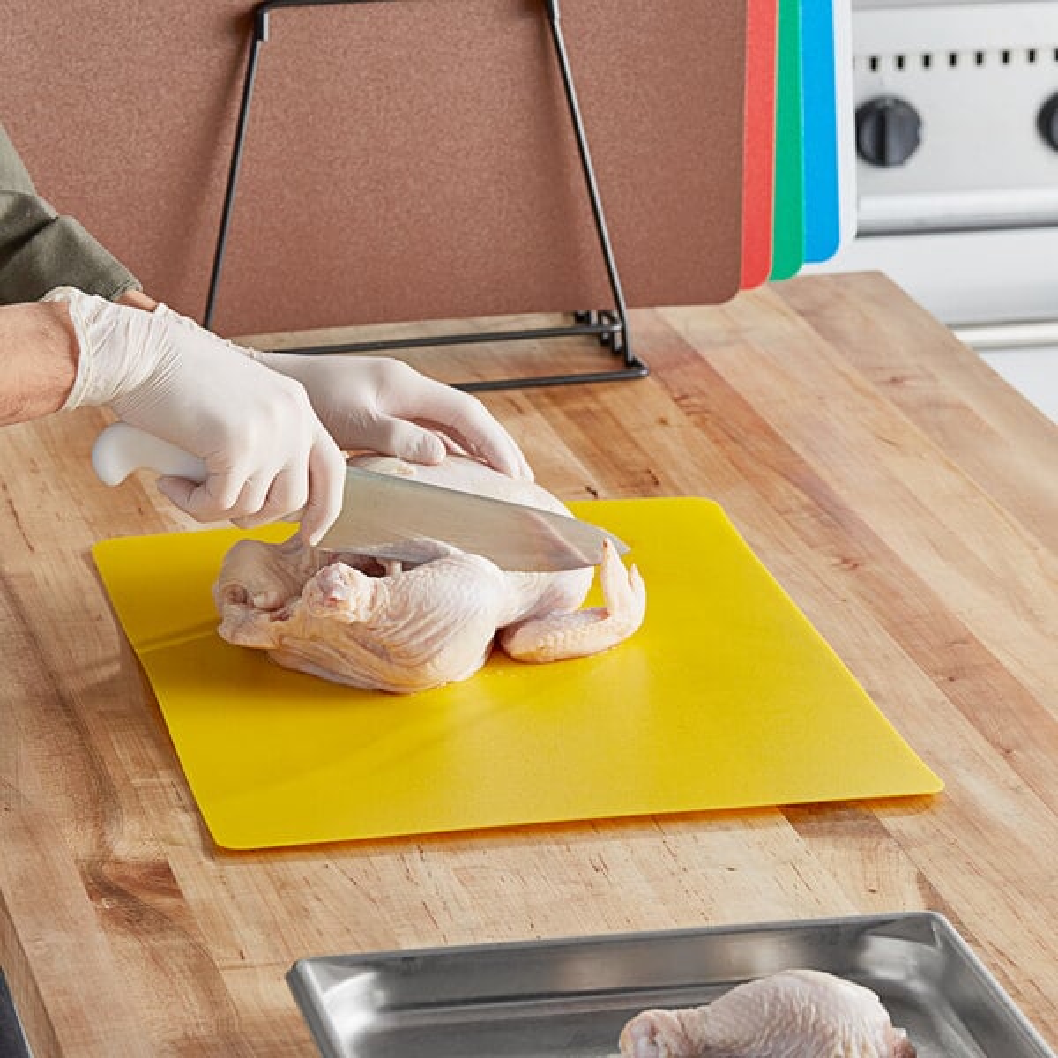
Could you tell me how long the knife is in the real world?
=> Around 0.37 meters long.
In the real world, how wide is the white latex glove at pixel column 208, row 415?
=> Somewhere near 0.10 meters.
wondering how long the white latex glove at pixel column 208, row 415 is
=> Somewhere around 0.23 meters.
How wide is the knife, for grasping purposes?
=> About 0.05 meters, judging by the image.
